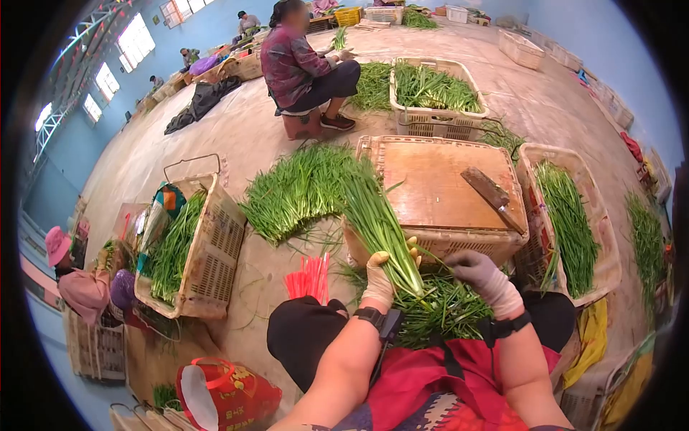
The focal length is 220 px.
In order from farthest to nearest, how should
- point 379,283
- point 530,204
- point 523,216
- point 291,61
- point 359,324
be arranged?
point 291,61, point 530,204, point 523,216, point 379,283, point 359,324

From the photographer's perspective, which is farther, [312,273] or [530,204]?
[312,273]

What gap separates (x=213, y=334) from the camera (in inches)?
33.53

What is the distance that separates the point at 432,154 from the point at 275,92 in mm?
927

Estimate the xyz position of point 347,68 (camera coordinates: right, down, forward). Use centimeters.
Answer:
(-4.2, -84.4, 104.4)

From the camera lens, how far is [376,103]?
57.20 inches

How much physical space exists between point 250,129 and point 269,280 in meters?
1.270

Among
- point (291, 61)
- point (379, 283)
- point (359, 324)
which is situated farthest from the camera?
point (291, 61)

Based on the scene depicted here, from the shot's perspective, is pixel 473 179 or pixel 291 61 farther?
pixel 291 61

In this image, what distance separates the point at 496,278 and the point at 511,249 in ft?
1.095

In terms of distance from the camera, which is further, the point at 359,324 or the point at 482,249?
the point at 482,249

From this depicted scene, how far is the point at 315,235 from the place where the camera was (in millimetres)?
1038

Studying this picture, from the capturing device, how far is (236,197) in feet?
3.985

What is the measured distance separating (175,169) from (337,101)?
1.470 meters

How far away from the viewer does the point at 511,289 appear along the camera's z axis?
321 mm

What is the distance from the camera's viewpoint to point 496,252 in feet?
1.990

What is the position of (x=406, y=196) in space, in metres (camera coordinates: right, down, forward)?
(0.148, -0.062, 0.626)

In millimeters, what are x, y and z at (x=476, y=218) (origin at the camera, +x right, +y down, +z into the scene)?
(346, 2, 560)

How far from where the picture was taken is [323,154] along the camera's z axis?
4.110 feet

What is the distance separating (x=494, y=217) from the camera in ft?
1.815

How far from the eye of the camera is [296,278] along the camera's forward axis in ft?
3.028

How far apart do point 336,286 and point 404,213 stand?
47.7 cm

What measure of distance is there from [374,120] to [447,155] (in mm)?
855
